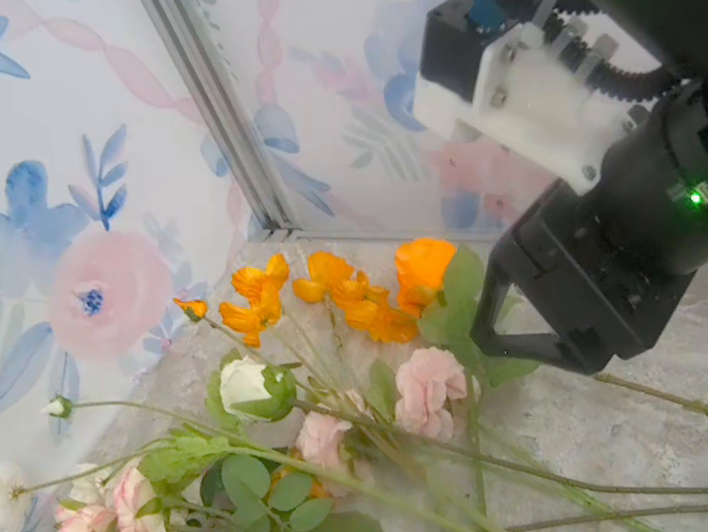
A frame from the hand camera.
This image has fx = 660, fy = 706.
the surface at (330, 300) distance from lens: 0.689 meters
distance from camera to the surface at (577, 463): 0.451 meters
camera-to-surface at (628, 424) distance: 0.457 meters
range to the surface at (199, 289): 0.809 meters
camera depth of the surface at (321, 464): 0.486 meters
